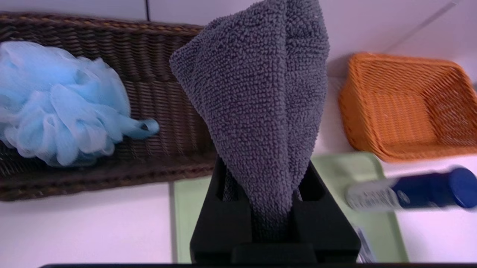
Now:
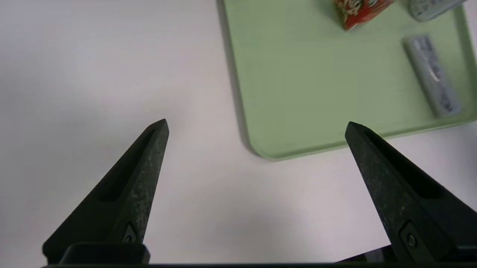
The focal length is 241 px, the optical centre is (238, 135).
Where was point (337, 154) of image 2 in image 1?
out of view
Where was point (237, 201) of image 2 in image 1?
out of view
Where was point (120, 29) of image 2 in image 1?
[75, 242]
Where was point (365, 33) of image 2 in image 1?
hidden
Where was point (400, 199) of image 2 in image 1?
on the gripper
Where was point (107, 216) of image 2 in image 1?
on the gripper
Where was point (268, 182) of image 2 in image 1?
out of view
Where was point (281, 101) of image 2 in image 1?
out of view
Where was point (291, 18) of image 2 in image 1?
hidden
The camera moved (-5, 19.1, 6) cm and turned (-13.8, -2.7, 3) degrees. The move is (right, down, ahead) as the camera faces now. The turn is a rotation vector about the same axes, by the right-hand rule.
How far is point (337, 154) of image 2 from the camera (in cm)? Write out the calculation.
In image 1: out of view, so can't triangulate
Depth ~ 31.6 cm
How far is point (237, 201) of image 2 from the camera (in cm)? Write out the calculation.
In image 1: out of view, so can't triangulate
Depth ~ 28.1 cm
